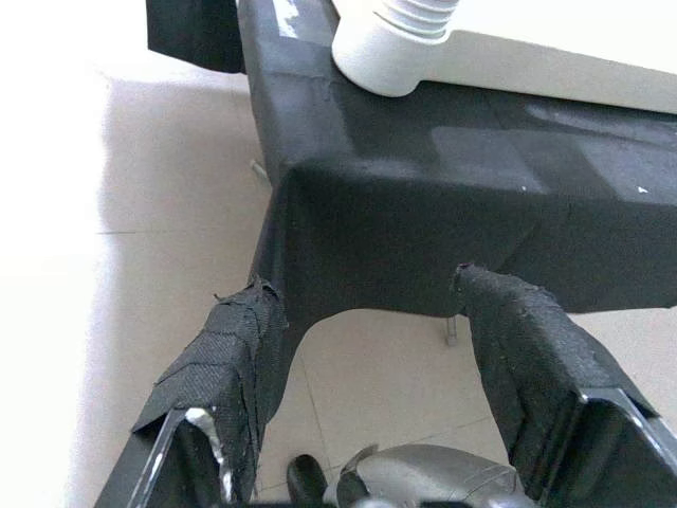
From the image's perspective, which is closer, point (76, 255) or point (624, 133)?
point (624, 133)

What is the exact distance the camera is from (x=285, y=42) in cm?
24.5

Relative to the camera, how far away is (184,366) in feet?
0.232

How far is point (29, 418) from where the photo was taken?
0.655 m

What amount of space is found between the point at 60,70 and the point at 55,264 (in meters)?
0.480

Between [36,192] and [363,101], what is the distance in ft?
2.742

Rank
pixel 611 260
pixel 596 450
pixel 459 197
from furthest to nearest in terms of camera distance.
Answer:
pixel 611 260, pixel 459 197, pixel 596 450

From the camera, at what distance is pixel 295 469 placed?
75.4 centimetres

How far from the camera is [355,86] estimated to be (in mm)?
246

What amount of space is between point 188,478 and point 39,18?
1297mm

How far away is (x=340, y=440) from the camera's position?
0.819 metres

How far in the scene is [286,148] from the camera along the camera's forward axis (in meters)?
0.202

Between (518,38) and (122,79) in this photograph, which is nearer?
(518,38)

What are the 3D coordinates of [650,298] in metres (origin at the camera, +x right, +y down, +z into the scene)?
(0.288, 0.040, 0.397)

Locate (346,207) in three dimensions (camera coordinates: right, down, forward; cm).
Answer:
(0.2, -2.4, 22.1)

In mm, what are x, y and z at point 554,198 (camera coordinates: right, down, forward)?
(130, -35, 260)

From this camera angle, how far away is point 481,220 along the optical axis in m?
0.254

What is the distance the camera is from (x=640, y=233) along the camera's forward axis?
30.7 cm

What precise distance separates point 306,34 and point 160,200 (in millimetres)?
739

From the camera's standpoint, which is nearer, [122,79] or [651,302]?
[651,302]

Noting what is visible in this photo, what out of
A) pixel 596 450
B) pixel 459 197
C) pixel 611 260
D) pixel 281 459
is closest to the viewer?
pixel 596 450

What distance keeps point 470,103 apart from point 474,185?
7.5cm

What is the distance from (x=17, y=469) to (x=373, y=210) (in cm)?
71.5
